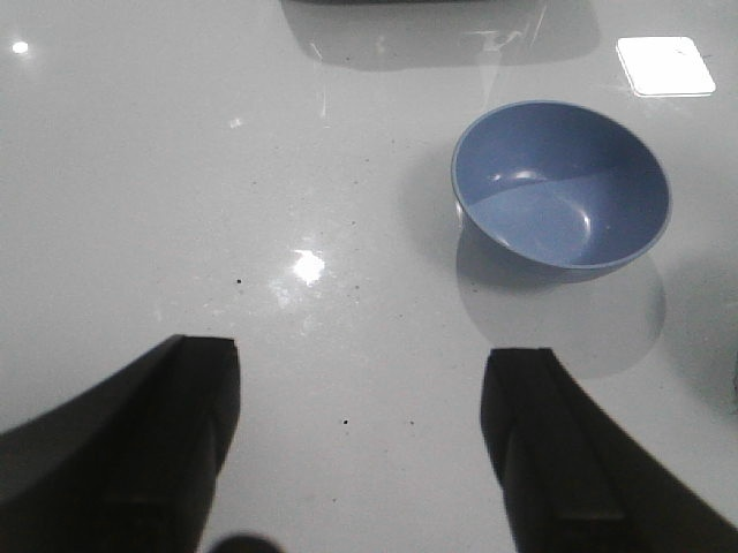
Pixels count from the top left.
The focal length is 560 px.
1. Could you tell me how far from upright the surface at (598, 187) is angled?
39 deg
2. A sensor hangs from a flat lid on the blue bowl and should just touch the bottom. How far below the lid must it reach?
55 millimetres
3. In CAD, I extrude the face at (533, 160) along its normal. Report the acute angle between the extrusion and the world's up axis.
57 deg
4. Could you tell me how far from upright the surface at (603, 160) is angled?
21 deg
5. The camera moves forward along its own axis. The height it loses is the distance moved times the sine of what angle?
60 deg
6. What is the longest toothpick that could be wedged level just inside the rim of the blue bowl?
130 millimetres
